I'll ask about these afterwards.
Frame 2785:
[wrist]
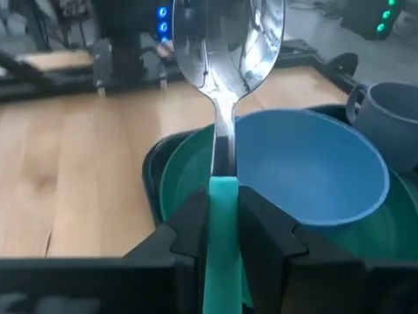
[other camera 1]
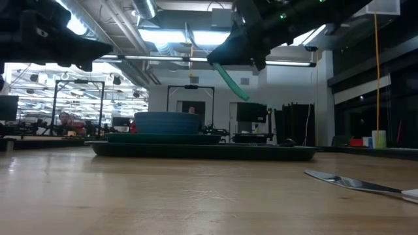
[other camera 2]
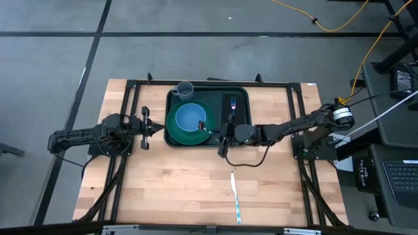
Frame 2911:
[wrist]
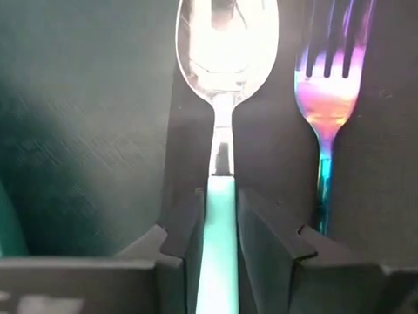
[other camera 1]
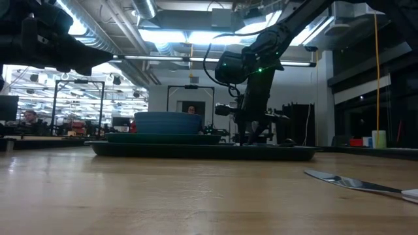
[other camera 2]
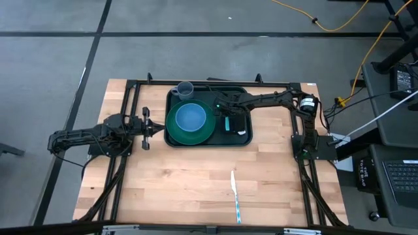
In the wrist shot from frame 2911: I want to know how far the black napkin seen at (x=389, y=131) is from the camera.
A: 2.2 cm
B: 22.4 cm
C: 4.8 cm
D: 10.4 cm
D
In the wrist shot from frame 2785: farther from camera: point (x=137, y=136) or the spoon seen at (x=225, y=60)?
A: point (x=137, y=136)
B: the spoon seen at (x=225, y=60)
A
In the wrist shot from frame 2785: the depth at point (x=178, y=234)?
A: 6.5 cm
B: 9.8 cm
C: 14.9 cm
A
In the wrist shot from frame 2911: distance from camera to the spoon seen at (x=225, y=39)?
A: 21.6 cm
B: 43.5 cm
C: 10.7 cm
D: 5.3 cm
C
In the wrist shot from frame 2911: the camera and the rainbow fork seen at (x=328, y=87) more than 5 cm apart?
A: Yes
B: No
A
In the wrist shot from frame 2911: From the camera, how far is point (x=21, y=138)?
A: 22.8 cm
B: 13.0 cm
B
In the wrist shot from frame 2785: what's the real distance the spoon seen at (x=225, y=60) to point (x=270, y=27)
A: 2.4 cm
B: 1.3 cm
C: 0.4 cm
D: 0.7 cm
A
